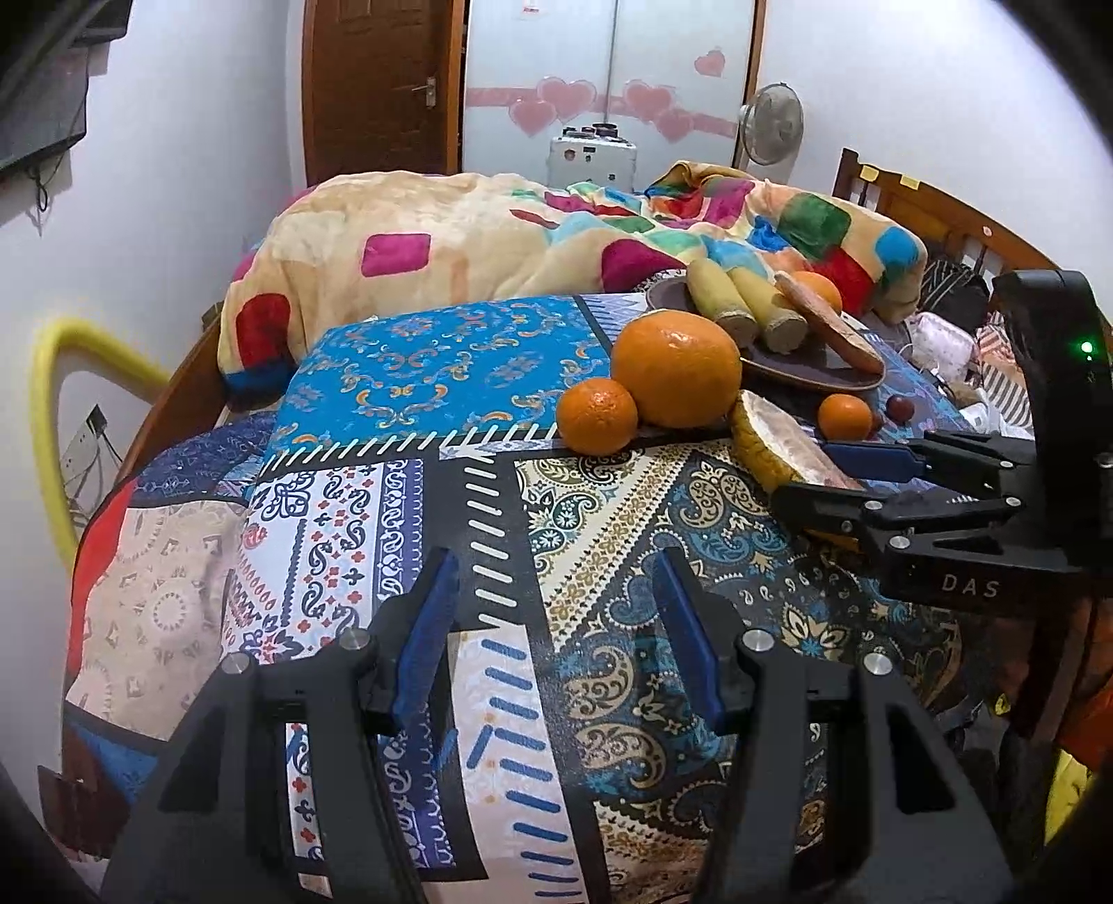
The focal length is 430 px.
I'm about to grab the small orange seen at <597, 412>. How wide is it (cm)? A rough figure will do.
4cm
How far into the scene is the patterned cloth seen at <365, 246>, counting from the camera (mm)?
493mm
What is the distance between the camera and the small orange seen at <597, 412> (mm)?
183mm
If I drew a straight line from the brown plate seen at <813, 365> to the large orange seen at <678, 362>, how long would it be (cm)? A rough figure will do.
16cm
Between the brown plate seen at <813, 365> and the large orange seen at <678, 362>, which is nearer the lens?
the large orange
